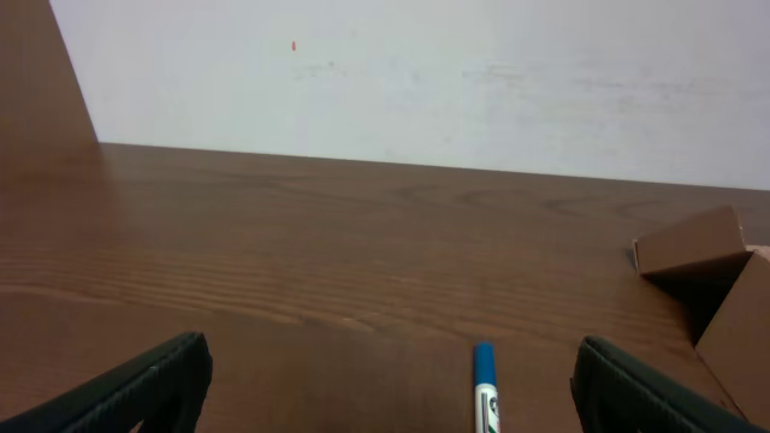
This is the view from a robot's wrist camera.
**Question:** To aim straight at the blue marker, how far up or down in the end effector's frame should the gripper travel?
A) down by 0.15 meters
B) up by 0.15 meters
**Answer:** A) down by 0.15 meters

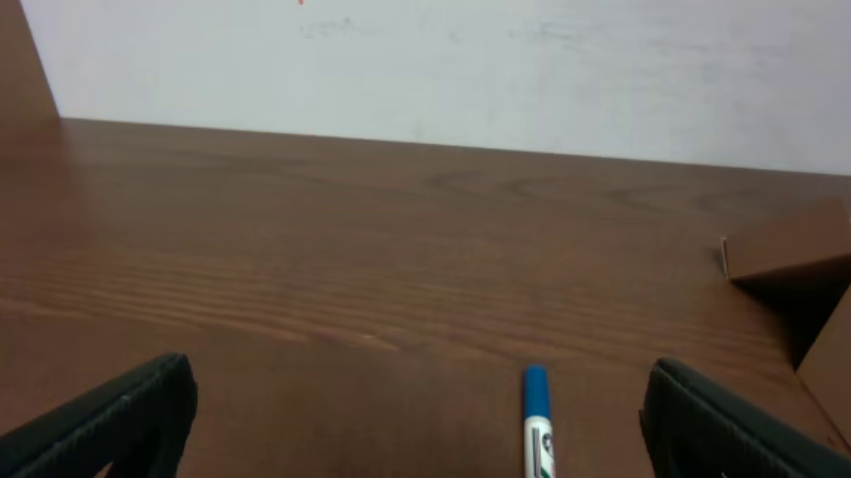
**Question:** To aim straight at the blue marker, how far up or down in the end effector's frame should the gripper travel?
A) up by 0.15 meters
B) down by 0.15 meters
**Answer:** B) down by 0.15 meters

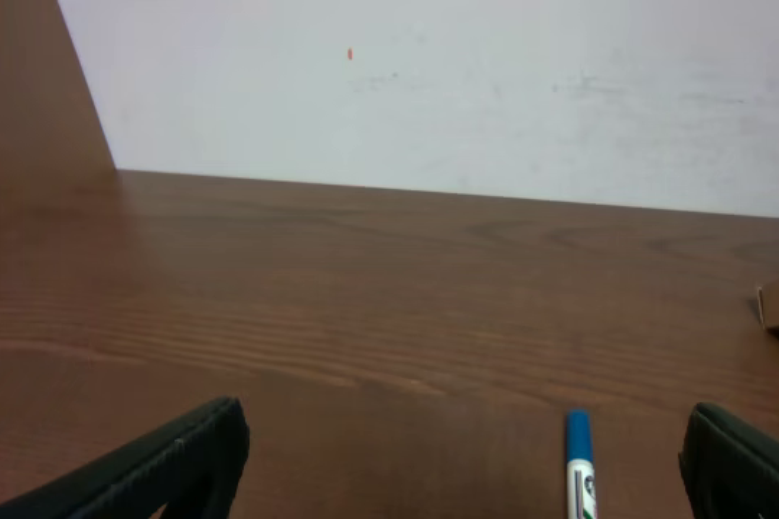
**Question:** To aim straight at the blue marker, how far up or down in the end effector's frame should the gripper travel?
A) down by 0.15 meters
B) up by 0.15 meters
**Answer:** A) down by 0.15 meters

